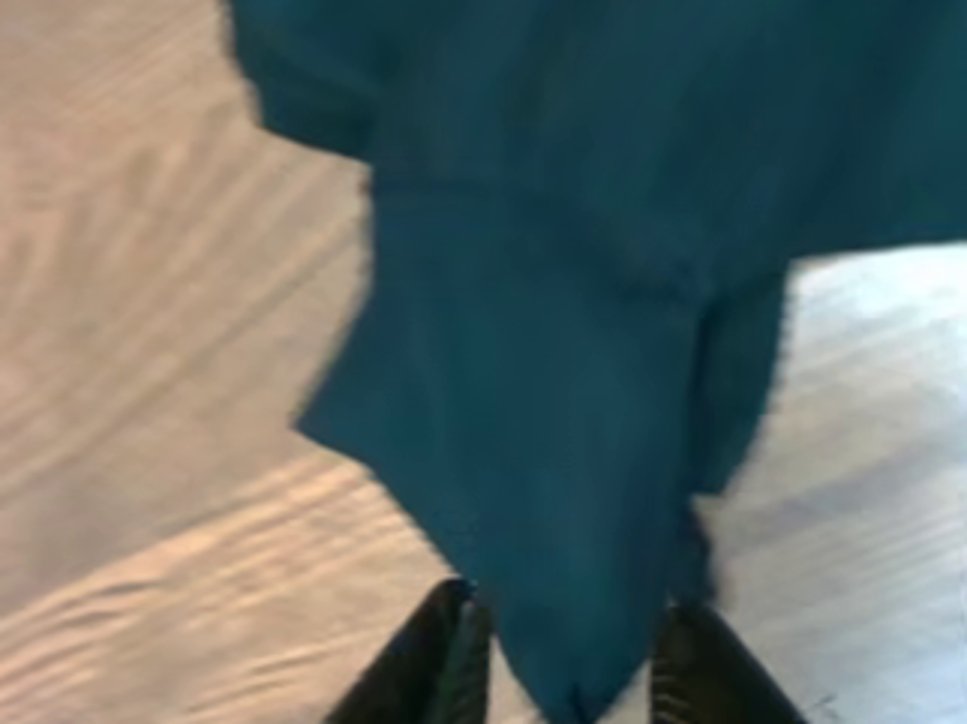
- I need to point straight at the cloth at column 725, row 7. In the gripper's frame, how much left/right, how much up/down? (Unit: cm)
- Right: 4.0 cm, then up: 2.3 cm.
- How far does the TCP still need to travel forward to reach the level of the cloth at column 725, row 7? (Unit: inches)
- 7.8 in.
